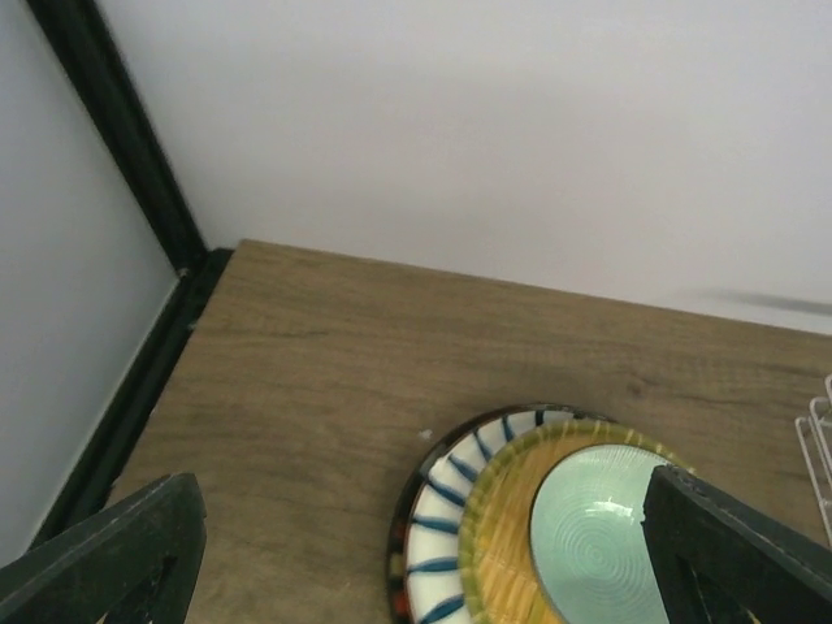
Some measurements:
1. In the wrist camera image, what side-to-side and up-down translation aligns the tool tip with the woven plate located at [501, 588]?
4.6 cm right and 19.8 cm down
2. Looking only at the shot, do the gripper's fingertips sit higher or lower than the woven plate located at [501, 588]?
higher
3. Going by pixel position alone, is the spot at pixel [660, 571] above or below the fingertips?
below
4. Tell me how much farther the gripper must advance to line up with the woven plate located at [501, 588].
13.1 cm
